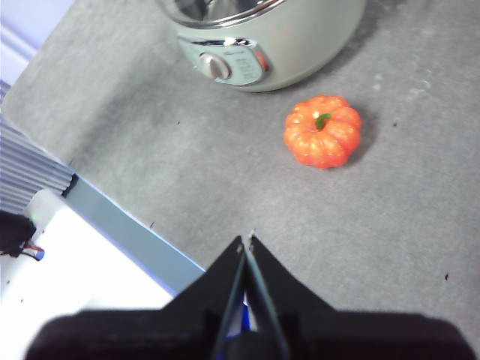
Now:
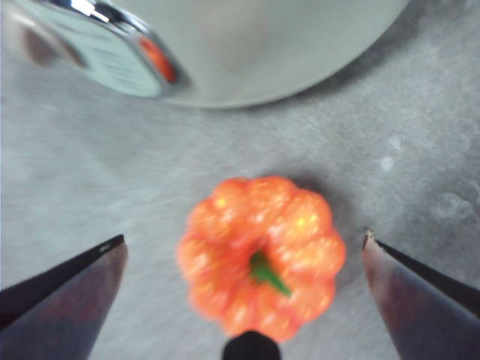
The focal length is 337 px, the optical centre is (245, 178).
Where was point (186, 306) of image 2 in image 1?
[292, 178]
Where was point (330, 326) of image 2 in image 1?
[367, 164]
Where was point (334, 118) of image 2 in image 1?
[345, 76]
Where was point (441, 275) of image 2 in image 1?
on the gripper
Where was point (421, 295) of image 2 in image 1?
on the gripper
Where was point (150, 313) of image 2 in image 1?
[275, 187]
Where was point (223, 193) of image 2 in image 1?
[297, 106]
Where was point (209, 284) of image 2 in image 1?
[299, 138]
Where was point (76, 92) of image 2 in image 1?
[216, 108]
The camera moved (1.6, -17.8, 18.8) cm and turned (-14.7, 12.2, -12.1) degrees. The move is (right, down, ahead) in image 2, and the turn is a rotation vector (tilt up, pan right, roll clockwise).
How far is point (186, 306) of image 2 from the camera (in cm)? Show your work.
In image 1: (292, 178)
Lens distortion: small
Without the rotation = (292, 178) rotated by (14.7, -12.2, 12.1) degrees = (229, 93)
Shift in y = 93 − 306 = -213 px
Pixels from centre = 93 − 178 = -85 px
Depth = (focal length × move down − pixels from centre × move ahead) ÷ shift = (337 × (-17.8) − (-85) × 18.8) ÷ (-213) = (-5998.6 − (-1598)) ÷ (-213) = -4400.6 ÷ (-213) = 20.7 cm
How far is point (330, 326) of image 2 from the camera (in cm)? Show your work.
In image 1: (367, 164)
Lens distortion: small
Without the rotation = (367, 164) rotated by (14.7, -12.2, 12.1) degrees = (303, 97)
Shift in y = 97 − 326 = -229 px
Pixels from centre = 97 − 178 = -81 px
Depth = (focal length × move down − pixels from centre × move ahead) ÷ shift = (337 × (-17.8) − (-81) × 18.8) ÷ (-229) = (-5998.6 − (-1522.8)) ÷ (-229) = -4475.8 ÷ (-229) = 19.5 cm
